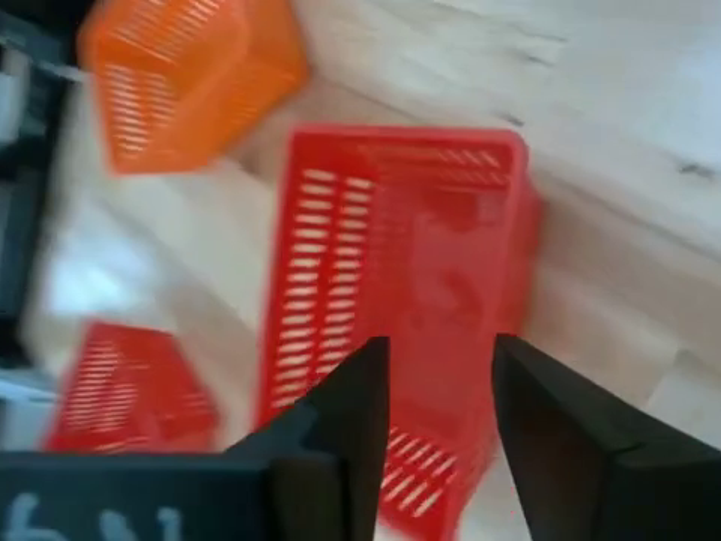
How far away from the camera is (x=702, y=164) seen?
176 millimetres

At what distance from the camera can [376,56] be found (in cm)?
27.3

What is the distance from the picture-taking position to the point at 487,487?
0.232 metres

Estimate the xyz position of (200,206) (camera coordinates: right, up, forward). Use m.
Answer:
(-0.121, 0.049, 0.378)

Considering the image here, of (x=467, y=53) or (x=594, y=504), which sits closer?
(x=594, y=504)

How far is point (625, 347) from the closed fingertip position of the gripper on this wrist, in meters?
0.127

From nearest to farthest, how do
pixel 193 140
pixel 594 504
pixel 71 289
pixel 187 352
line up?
pixel 594 504 < pixel 193 140 < pixel 187 352 < pixel 71 289

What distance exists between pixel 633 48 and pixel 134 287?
1.354 feet

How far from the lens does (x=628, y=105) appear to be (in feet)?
0.631

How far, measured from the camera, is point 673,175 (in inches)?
7.18

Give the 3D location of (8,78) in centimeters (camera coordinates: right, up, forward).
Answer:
(-37.3, 20.3, 53.6)

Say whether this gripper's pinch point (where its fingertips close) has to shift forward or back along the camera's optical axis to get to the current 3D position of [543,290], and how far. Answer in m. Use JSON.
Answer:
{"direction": "forward", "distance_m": 0.107}

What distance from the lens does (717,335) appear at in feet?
0.570

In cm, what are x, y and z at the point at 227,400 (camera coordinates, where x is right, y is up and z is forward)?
(-9.6, -9.5, 35.8)

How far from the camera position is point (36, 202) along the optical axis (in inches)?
22.07

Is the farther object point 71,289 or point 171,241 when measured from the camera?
point 71,289

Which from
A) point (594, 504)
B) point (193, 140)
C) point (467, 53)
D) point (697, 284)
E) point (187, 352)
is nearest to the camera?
point (594, 504)

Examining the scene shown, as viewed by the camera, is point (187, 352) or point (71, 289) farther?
point (71, 289)

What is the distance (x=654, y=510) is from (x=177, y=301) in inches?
15.35

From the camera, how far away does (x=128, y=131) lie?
0.351 m

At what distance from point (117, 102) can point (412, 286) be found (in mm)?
258

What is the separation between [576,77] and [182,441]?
12.98 inches

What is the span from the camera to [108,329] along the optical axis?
15.55 inches

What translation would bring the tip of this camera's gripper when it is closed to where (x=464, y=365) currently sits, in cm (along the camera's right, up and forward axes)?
(3.4, -2.8, 13.0)

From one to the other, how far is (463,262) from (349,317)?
7.1 cm

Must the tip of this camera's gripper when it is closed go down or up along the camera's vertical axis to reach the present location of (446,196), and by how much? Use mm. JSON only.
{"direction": "up", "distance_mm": 57}

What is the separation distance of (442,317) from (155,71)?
30.1 cm
